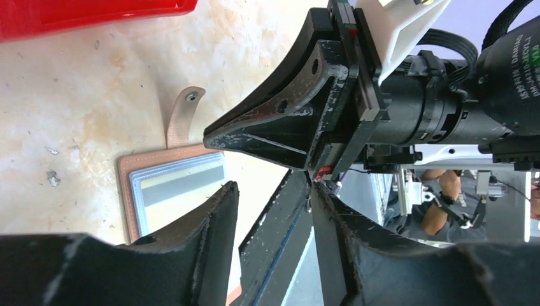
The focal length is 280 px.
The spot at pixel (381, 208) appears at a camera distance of 38in.
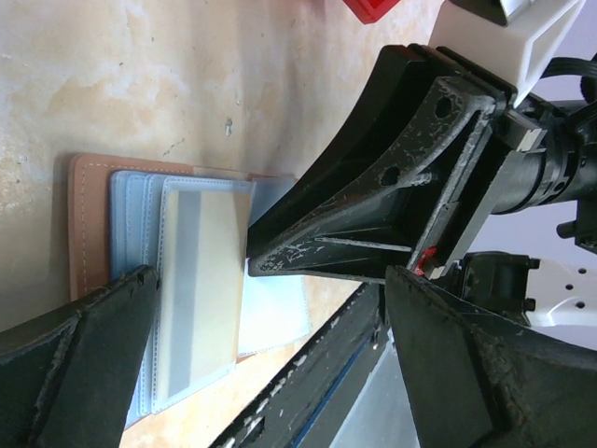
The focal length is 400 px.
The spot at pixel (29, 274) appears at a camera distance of 5in.
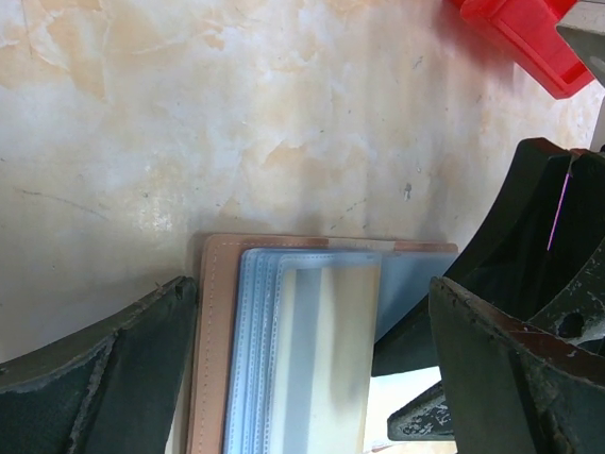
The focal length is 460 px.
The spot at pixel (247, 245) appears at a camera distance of 6in.
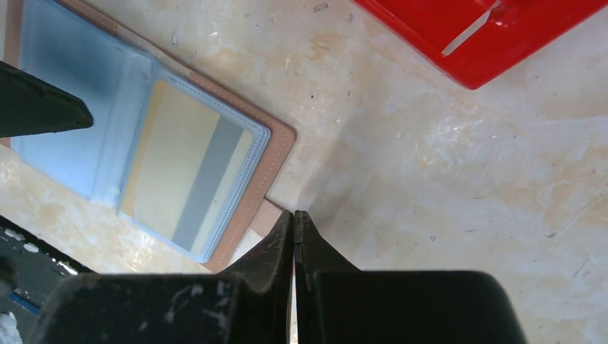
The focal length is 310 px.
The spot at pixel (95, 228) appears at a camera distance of 8in.
